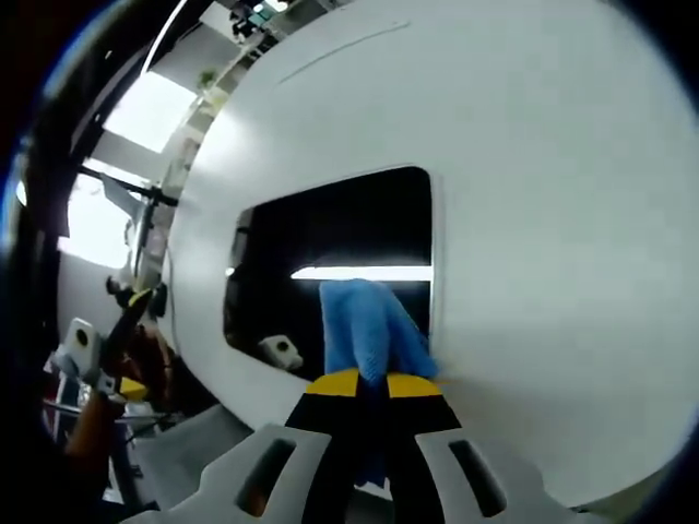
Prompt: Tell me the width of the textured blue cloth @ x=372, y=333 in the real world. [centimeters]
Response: 5.1 cm

